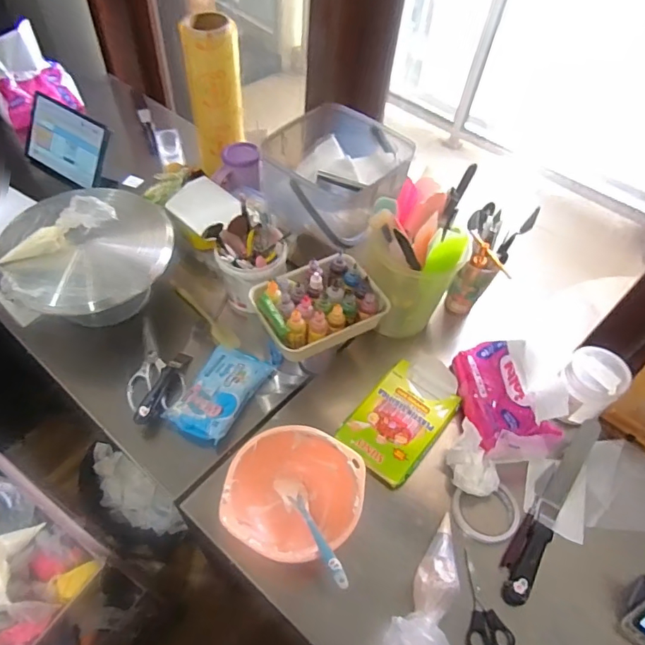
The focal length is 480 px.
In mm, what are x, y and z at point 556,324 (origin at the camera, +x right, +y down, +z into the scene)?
(721, 15, 1552)

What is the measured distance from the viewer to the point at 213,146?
104.7cm

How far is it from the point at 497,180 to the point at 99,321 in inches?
81.74

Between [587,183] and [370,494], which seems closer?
[370,494]

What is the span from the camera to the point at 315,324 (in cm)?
74.6

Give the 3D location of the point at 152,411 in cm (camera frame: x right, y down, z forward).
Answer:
(-27.7, 14.6, 75.9)

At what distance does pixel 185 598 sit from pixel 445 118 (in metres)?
2.197

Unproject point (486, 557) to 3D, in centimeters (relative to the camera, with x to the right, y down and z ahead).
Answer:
(22.7, 33.1, 66.6)

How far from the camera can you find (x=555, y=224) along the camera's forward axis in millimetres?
2338

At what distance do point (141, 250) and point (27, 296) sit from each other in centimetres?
19.4

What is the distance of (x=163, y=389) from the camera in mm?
767

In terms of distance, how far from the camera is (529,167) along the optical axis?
2.290m

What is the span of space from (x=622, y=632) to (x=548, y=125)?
2.051 m

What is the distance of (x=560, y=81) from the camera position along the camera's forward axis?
2.078m

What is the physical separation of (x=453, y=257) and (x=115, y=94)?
3.841 feet

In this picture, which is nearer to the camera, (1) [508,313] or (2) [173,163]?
(2) [173,163]

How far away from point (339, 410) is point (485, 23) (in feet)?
6.238

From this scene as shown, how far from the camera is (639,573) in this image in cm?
66.3

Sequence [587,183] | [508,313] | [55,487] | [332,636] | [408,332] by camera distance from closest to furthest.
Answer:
1. [332,636]
2. [408,332]
3. [55,487]
4. [508,313]
5. [587,183]

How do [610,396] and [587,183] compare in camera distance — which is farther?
[587,183]

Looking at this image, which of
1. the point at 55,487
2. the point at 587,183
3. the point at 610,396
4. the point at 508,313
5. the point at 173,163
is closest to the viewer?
the point at 610,396

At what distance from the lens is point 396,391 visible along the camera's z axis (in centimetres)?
80.9

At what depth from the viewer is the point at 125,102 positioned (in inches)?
56.08
